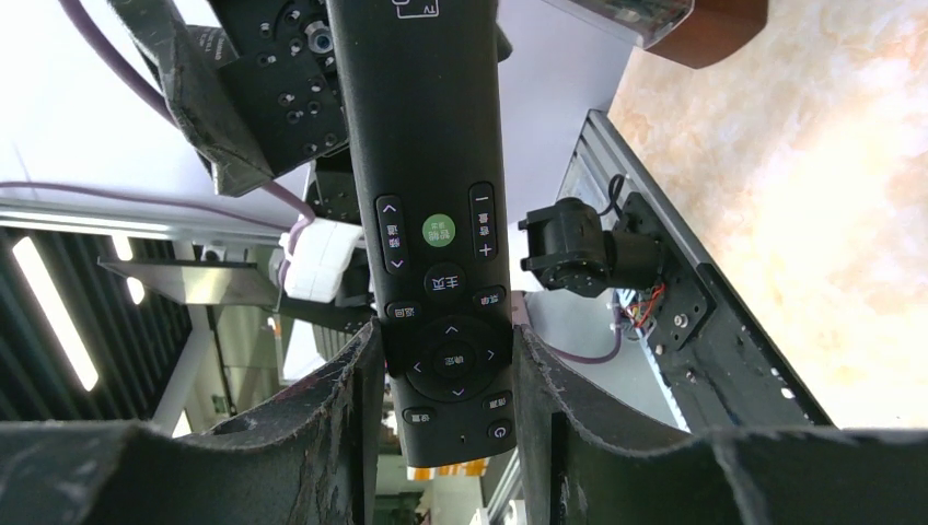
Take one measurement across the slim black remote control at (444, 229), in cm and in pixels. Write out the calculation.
True size ≈ 3.7 cm
Edges: (366, 234), (505, 226)
Size in the image = √((505 - 366)² + (234 - 226)²) = 139 px
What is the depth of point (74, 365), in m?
2.694
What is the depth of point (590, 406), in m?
0.083
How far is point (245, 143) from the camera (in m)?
0.175
